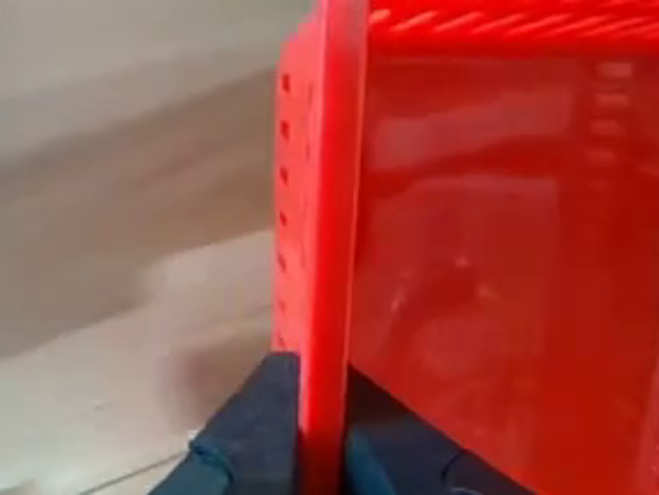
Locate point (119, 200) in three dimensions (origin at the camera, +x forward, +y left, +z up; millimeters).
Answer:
(174, 50, 11)

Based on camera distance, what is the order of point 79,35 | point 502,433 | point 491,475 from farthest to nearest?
point 502,433
point 79,35
point 491,475

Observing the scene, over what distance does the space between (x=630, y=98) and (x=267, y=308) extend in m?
0.100

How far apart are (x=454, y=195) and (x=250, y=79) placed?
0.056 metres

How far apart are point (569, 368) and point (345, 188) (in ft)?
0.439

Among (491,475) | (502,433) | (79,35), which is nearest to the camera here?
(491,475)

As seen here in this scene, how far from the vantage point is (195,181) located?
180 millimetres

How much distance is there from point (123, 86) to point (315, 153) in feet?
0.359

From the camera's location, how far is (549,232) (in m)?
0.184

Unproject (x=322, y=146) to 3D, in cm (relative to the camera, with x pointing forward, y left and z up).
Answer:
(7.5, 0.1, 1.0)

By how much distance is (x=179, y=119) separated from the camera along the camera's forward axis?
176 millimetres

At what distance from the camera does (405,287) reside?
17.5 cm

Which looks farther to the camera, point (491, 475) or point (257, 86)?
point (257, 86)

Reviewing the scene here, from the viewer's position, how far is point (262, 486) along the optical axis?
2.59 inches

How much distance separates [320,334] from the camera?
0.255 feet

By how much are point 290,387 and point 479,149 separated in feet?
0.332

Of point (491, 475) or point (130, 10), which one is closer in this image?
point (491, 475)

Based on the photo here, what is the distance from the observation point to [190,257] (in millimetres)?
183

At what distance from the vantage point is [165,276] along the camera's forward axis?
0.182 meters

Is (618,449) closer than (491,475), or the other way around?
(491,475)

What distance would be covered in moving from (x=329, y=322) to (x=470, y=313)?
0.109 meters

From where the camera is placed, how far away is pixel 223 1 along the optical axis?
0.176 m

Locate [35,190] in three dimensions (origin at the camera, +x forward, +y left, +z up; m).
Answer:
(0.166, 0.067, 0.013)
